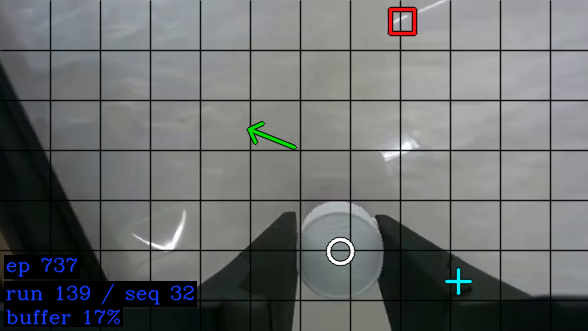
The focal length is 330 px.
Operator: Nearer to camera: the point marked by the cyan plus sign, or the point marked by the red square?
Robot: point marked by the cyan plus sign
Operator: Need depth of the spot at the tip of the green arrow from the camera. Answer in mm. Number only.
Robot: 174
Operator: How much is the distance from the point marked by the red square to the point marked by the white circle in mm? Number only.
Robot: 122
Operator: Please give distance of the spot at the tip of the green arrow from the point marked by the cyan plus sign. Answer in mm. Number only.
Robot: 131
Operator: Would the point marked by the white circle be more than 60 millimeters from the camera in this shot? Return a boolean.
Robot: true
